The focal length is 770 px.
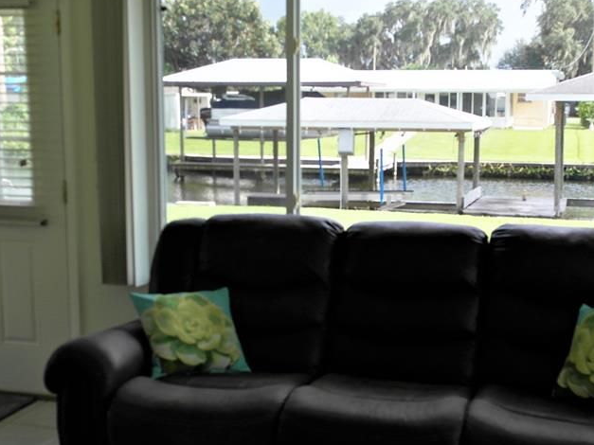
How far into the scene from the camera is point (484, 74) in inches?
131

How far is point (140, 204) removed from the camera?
149 inches

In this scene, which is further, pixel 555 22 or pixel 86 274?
pixel 86 274

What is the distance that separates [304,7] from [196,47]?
56 centimetres

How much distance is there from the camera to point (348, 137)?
11.7 feet

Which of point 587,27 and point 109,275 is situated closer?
point 587,27

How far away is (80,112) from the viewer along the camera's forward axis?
3.83m

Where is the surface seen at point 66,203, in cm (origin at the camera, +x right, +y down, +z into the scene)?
(-112, -10, 390)

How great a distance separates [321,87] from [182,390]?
1557mm

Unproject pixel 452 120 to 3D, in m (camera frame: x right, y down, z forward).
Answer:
(0.69, -0.45, 3.39)

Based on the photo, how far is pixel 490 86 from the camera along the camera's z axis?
3314mm

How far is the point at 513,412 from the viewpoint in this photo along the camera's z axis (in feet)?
8.10

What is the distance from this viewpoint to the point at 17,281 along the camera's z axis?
4.04m

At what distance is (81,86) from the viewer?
12.5 feet

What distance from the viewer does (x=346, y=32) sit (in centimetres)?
349

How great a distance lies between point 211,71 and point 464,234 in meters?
1.49

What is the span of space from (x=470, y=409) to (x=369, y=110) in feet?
5.08

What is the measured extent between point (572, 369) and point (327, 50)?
1789 millimetres

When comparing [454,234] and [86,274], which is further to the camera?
[86,274]

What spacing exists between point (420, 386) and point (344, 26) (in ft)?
5.42

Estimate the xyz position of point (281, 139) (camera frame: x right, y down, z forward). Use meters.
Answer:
(-0.07, -0.39, 3.66)
